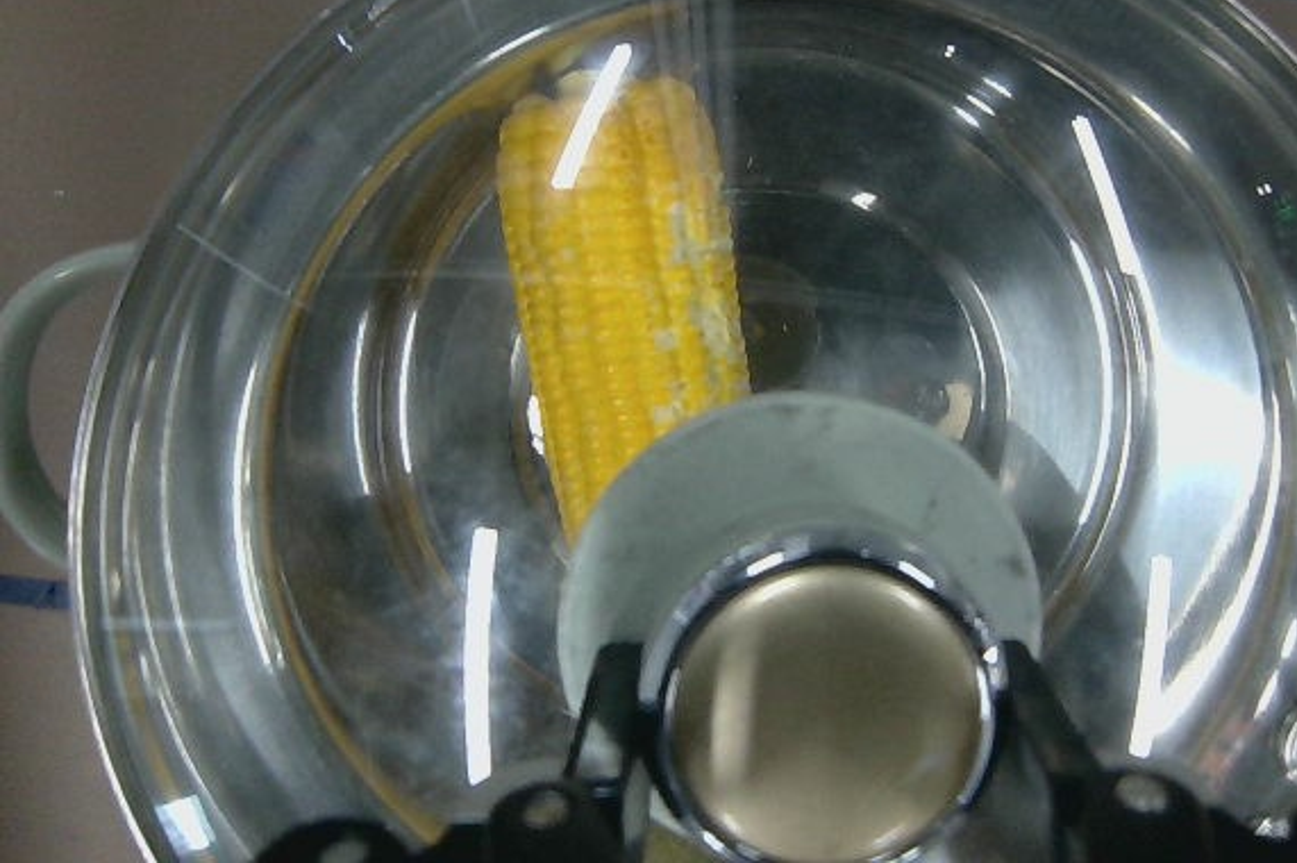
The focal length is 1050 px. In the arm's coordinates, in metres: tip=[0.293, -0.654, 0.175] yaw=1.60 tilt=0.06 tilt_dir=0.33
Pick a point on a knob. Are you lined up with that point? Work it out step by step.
Knob: at (821, 696)
Spot straight below the gripper: (811, 705)
Offset right in the picture ≈ -0.001 m
Offset up in the picture ≈ 0.014 m
Picture right, in the arm's axes = (cos(yaw), sin(yaw)) = (cos(1.60), sin(1.60)) = (-0.029, 1.000)
Picture up, in the arm's axes = (-sin(yaw), cos(yaw)) = (-1.000, -0.029)
Move = offset right · picture right + offset up · picture up = -0.001 · (-0.029, 1.000) + 0.014 · (-1.000, -0.029) = (-0.014, -0.001) m
New position = tip + move = (0.293, -0.654) + (-0.014, -0.001) = (0.279, -0.655) m
Distance to move = √((-0.014)² + (-0.001)²) = 0.014 m
Lined up (within 0.02 m)? 0.014 < 0.02, so yes
